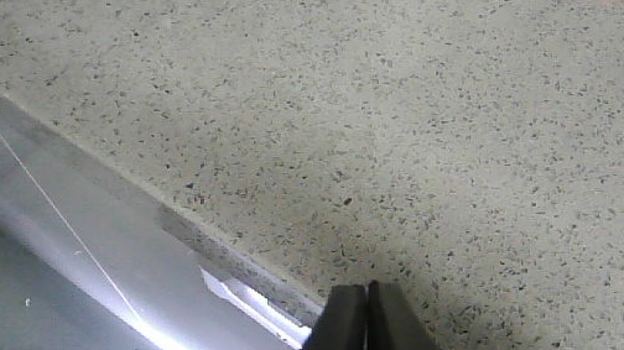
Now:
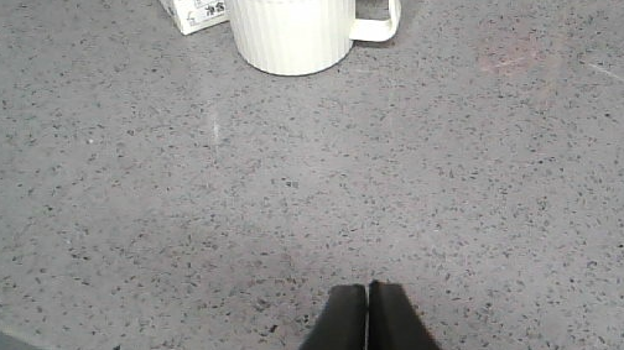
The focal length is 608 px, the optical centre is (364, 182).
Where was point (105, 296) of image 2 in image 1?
[183, 133]
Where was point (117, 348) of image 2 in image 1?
[189, 185]
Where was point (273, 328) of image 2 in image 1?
[347, 201]
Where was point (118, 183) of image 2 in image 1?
[207, 23]
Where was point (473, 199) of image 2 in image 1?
[576, 116]
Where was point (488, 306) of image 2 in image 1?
[573, 227]
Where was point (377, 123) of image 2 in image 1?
[485, 15]
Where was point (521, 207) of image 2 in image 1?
out of view
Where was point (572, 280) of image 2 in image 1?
out of view
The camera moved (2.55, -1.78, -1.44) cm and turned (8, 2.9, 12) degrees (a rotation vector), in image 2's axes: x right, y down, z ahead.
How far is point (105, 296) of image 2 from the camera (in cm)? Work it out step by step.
Same point in image 1: (183, 133)
Lens distortion: small
Without the rotation = (183, 133) rotated by (-8, -2.9, -12) degrees = (151, 260)
Shift in x = 151 - 105 = 46 px
Pixels from centre = 151 - 364 = -213 px
Depth = (focal length · move right - pixels from centre · move ahead) / shift = (608 · 2.55 - (-213) · (-1.44)) / 46 = (1550.4 - 306.72) / 46 = 1243.68 / 46 = 27.0 cm
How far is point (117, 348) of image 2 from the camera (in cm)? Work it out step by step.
Same point in image 1: (189, 185)
Lens distortion: small
Without the rotation = (189, 185) rotated by (-8, -2.9, -12) degrees = (166, 312)
Shift in x = 166 - 117 = 49 px
Pixels from centre = 166 - 364 = -198 px
Depth = (focal length · move right - pixels from centre · move ahead) / shift = (608 · 2.55 - (-198) · (-1.44)) / 49 = (1550.4 - 285.12) / 49 = 1265.28 / 49 = 25.8 cm
